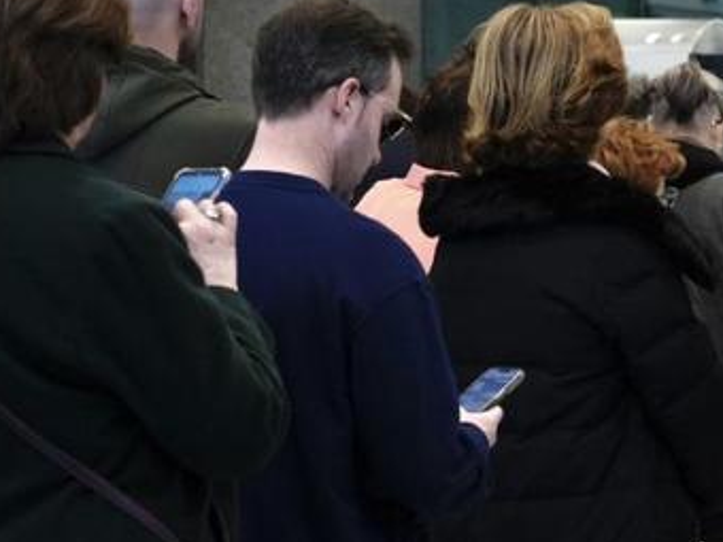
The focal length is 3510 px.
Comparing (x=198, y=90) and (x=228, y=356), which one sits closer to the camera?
(x=228, y=356)

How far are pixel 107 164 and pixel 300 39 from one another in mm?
672

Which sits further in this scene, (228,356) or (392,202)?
(392,202)

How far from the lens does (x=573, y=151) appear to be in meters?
5.40

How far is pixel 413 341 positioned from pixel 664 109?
3351mm

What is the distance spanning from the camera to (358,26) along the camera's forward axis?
4.81 meters

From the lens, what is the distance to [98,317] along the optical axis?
3.86 metres

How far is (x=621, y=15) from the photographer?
12.6 m

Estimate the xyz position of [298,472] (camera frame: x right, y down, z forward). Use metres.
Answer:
(-0.08, 0.27, 4.72)

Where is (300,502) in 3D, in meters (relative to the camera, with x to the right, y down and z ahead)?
(-0.08, 0.31, 4.74)

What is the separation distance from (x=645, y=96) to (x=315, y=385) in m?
3.57

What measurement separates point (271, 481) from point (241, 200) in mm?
382

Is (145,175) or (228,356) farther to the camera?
(145,175)

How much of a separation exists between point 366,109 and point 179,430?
1.07 m

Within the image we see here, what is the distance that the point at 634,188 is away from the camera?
5410 mm

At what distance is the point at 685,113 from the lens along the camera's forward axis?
7895mm

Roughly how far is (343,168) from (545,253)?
588 mm

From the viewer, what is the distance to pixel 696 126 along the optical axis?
7885mm

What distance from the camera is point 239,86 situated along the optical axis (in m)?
12.3

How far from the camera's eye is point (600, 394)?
5.35 meters

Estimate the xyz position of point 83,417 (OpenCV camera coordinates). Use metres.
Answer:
(-0.31, 0.16, 3.92)
